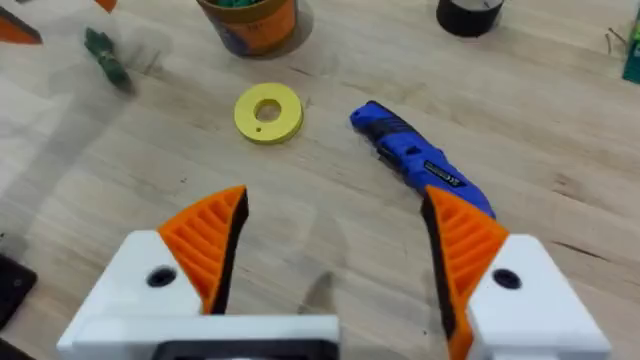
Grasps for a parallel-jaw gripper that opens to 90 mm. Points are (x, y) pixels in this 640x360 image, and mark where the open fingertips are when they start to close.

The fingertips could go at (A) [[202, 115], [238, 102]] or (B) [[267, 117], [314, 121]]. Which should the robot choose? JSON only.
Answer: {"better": "B", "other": "finger_hits_object"}

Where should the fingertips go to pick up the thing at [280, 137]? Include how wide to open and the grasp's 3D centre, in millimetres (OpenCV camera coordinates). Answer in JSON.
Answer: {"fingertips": [[231, 130], [268, 117]], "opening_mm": 52, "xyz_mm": [-99, -68, 488]}

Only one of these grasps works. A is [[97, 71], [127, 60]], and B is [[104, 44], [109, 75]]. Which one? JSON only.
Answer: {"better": "A", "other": "too_narrow"}

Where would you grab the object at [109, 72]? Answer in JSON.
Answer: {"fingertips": [[93, 67], [121, 53]]}

